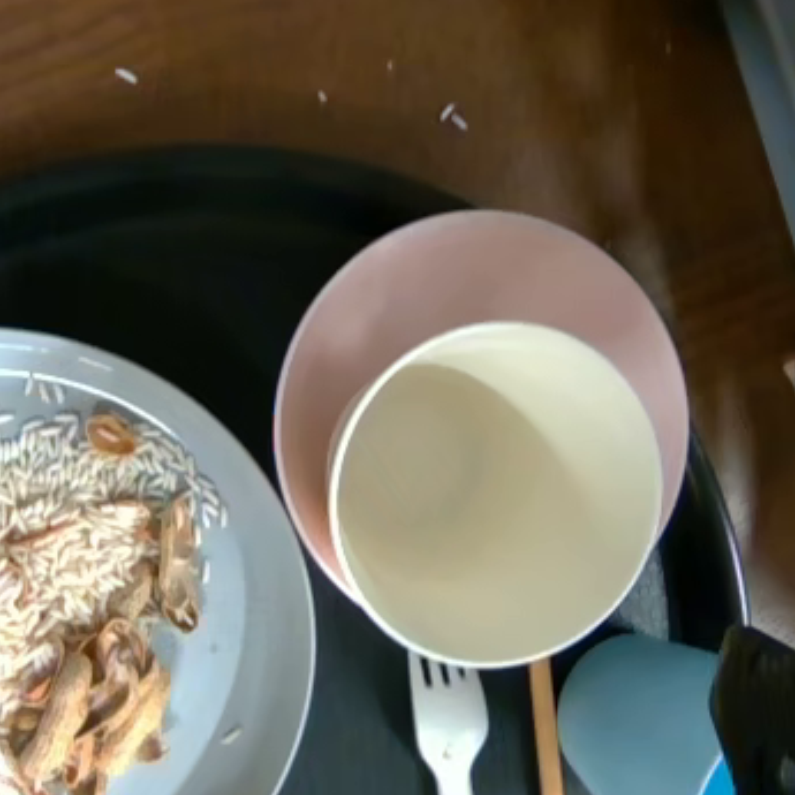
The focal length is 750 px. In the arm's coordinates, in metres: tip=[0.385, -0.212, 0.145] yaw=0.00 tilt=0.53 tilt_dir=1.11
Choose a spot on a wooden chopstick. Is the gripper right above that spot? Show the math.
Wooden chopstick: at (542, 683)
Where the gripper would land: (240, 520)
Gap right in the image ≈ 0.110 m
Gap up in the image ≈ -0.063 m
Image right, in the arm's axes = (cos(yaw), sin(yaw)) = (cos(0.00), sin(0.00)) = (1.000, 0.000)
Image up, in the arm's axes = (-sin(yaw), cos(yaw)) = (0.000, 1.000)
Move = gap right × image right + gap up × image up = 0.110 × (1.000, 0.000) + (-0.063) × (0.000, 1.000) = (0.110, -0.063) m
Goal = tip + move = (0.385, -0.212) + (0.110, -0.063) = (0.495, -0.275) m
Distance to move = √(0.110² + (-0.063)²) = 0.127 m
Lined up (within 0.02 m)? 0.127 ≥ 0.02, so no
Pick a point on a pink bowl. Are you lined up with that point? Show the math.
Pink bowl: at (480, 266)
Where the gripper would land: (240, 520)
Gap right in the image ≈ 0.062 m
Gap up in the image ≈ 0.075 m
Image right, in the arm's axes = (cos(yaw), sin(yaw)) = (cos(0.00), sin(0.00)) = (1.000, 0.000)
Image up, in the arm's axes = (-sin(yaw), cos(yaw)) = (0.000, 1.000)
Move = gap right × image right + gap up × image up = 0.062 × (1.000, 0.000) + 0.075 × (0.000, 1.000) = (0.062, 0.075) m
Goal = tip + move = (0.385, -0.212) + (0.062, 0.075) = (0.447, -0.137) m
Distance to move = √(0.062² + 0.075²) = 0.097 m
Lined up (within 0.02 m)? 0.097 ≥ 0.02, so no
